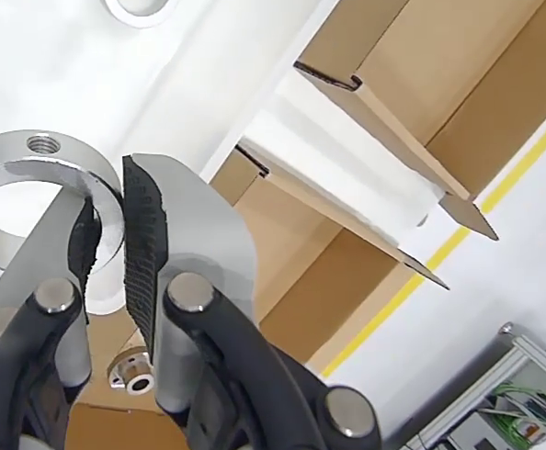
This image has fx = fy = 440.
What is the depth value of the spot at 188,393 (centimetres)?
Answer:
9.4cm
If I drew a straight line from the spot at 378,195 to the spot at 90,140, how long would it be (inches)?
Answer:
12.3in
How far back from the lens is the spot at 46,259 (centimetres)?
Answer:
9.2cm
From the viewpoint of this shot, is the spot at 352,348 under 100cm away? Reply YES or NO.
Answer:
NO
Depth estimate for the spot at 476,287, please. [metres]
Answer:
2.501m
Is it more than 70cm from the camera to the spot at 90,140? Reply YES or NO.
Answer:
NO
